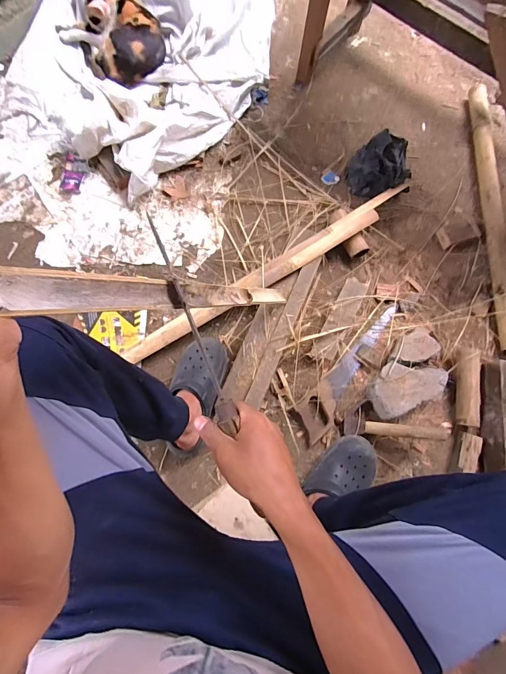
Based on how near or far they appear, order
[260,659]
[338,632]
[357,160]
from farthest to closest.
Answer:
[357,160], [260,659], [338,632]

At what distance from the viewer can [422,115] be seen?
1.091 metres

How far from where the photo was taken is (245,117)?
3.463ft

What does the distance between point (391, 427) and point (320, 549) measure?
21.36 inches

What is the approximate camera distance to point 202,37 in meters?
1.051

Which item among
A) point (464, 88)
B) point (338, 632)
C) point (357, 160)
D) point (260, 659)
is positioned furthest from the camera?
point (464, 88)

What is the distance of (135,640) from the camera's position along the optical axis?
0.335 m

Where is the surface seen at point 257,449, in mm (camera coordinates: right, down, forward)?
(4, 111, 345)

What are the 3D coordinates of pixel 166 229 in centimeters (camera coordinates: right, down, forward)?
(-24.0, -29.9, 97.7)

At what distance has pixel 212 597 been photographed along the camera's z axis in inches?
15.60

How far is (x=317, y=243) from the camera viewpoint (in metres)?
0.897

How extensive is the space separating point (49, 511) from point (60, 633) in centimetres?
20.2

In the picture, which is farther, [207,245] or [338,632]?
[207,245]

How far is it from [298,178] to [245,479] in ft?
2.997

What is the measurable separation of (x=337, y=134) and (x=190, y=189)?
18.76 inches

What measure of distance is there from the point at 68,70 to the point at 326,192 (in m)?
0.859

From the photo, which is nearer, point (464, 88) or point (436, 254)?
point (436, 254)

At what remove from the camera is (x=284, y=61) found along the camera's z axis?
1.118 m

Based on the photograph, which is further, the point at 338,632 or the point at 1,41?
the point at 1,41

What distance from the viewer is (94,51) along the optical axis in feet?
3.518

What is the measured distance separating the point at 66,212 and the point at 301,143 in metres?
0.707

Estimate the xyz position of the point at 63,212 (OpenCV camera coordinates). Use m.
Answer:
(-0.528, -0.348, 0.979)

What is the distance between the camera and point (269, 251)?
96.7cm
